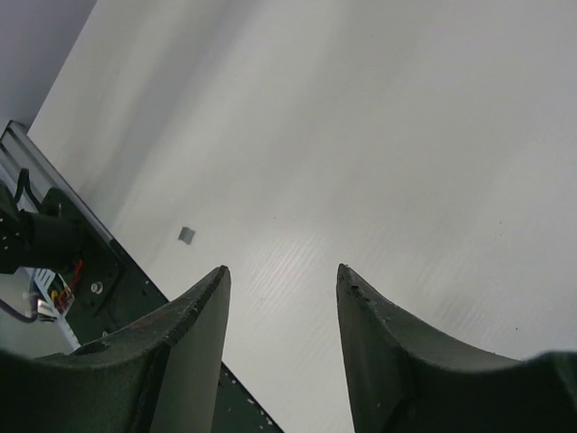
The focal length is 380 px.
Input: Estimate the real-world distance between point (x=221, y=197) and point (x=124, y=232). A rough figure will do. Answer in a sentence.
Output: I'd say 14 centimeters.
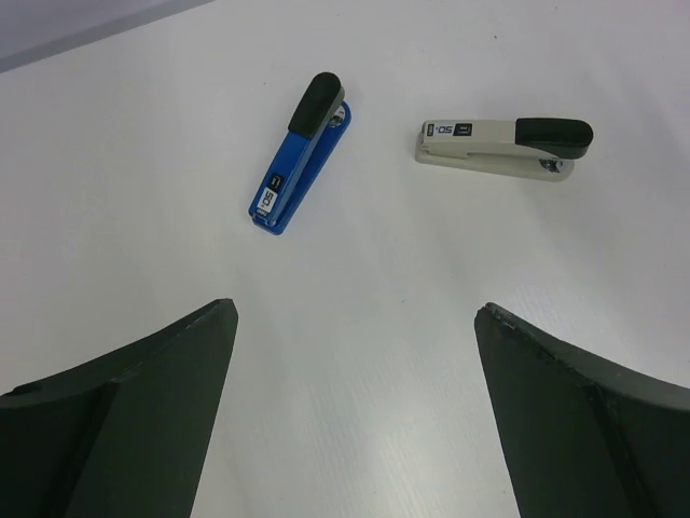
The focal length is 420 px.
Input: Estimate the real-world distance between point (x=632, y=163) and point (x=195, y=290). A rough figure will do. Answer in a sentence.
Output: I'd say 44 centimeters.
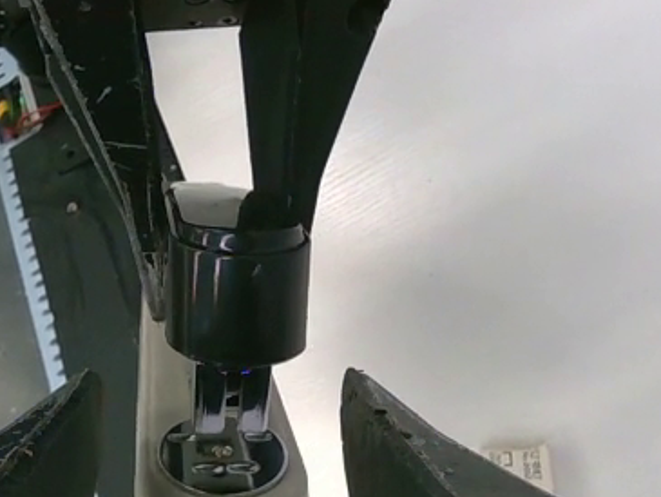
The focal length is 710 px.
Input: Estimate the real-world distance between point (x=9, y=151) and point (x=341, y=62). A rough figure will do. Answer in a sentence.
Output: I'd say 42 centimeters.
